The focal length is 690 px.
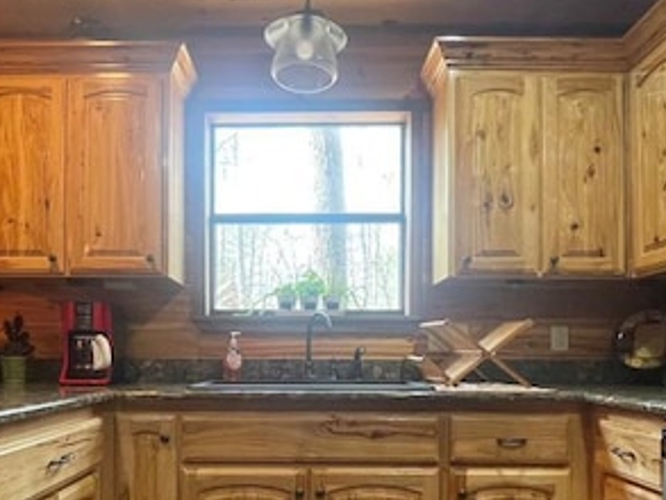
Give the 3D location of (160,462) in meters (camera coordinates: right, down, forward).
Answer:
(-0.56, 0.69, 2.12)

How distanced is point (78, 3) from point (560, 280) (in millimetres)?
2166

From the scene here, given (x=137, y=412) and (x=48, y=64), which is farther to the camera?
(x=48, y=64)

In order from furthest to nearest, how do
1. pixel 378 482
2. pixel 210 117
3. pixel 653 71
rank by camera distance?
pixel 210 117, pixel 653 71, pixel 378 482

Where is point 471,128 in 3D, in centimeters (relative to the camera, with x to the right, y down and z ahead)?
(51, -43, 267)

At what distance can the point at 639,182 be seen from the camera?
2.57 meters

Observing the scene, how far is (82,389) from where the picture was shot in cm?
226

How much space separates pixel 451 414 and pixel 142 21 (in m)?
2.04

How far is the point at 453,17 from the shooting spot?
9.72 feet

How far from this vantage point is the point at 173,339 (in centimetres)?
283

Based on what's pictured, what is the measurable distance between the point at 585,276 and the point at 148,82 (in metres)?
1.78

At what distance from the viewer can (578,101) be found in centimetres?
270

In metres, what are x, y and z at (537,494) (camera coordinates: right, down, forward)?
(0.65, 0.79, 2.14)

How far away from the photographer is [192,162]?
9.77 ft

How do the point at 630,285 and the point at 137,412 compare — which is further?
the point at 630,285

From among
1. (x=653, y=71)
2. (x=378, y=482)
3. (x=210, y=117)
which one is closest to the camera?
(x=378, y=482)

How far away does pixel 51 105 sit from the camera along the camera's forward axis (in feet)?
8.57

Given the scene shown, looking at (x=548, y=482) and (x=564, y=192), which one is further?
(x=564, y=192)

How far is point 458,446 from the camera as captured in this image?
2.16 metres

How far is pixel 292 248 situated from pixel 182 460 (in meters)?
1.15

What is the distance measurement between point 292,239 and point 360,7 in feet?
3.12

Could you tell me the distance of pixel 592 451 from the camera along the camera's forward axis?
2152mm

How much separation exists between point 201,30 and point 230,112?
0.35 meters
